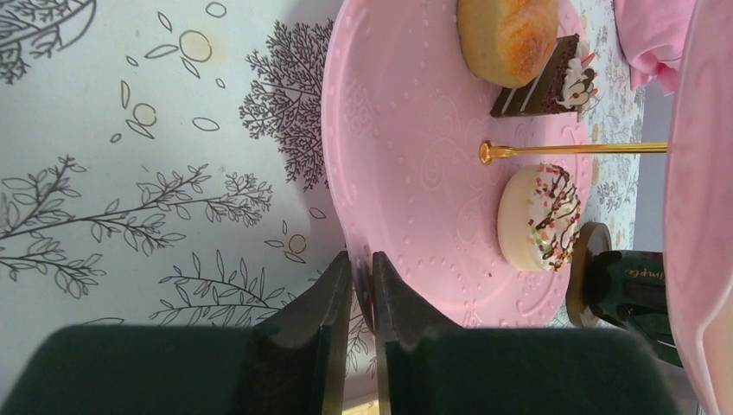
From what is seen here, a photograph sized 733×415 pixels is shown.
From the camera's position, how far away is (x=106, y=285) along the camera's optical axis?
9.8 centimetres

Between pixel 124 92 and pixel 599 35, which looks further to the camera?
pixel 599 35

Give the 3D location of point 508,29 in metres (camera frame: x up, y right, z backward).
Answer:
(0.084, 0.065, -0.170)

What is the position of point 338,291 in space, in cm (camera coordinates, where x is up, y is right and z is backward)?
(-2.2, -0.8, -10.2)

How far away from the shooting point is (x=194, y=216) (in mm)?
112

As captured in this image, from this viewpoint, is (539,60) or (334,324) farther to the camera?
(539,60)

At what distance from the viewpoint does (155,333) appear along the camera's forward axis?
0.034 m

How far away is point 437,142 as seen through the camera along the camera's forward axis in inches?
7.22

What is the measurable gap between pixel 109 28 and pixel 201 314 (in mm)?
83

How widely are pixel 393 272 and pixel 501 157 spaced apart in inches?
5.24

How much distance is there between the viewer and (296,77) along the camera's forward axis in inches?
5.23

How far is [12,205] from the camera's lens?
0.277 feet

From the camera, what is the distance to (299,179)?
0.450 ft

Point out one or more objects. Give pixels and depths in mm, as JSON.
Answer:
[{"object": "pink three-tier stand", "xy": [406, 156], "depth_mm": 168}]

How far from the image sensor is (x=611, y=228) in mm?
443

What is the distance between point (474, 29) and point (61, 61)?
160mm

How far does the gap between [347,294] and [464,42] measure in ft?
0.447

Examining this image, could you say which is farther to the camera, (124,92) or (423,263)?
(423,263)
